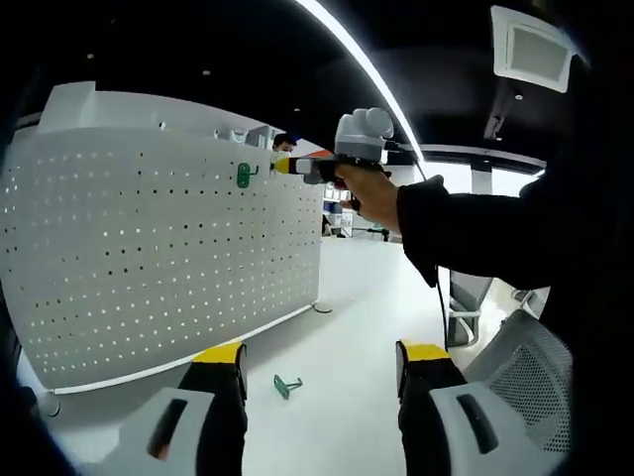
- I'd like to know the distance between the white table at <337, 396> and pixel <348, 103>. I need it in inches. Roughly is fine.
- 148 in
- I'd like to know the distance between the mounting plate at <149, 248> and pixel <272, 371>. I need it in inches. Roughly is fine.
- 11 in
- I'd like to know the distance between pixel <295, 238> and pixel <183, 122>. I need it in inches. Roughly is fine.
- 110 in
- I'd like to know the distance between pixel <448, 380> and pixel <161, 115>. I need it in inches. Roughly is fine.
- 122 in
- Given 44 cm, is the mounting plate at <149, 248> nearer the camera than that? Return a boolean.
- true
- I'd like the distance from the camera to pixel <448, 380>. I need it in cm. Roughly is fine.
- 6 cm
